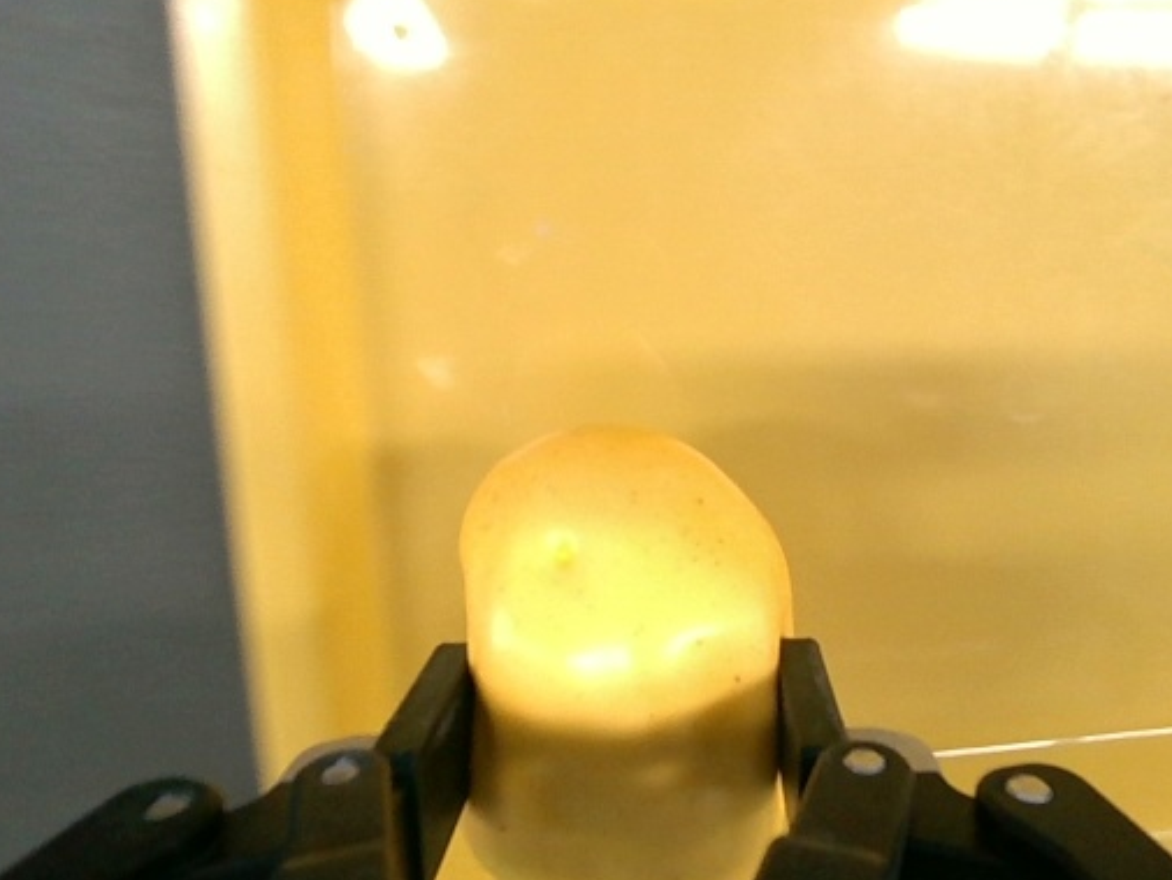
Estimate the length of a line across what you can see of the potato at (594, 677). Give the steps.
True span ≈ 4.8 cm
Edge pixels: (474, 680), (776, 674)
Span in pixels = √((776 - 474)² + (680 - 674)²) = 302 px
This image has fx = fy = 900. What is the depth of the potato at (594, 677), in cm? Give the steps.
Depth = focal length × true span / span in pixels = 900 × 4.8 / 302 = 14.3 cm
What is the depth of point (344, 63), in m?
0.203
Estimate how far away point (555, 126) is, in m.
0.215
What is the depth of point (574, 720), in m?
0.134
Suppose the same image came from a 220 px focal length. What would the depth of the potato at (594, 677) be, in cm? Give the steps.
Depth = focal length × true span / span in pixels = 220 × 4.8 / 302 = 3.5 cm
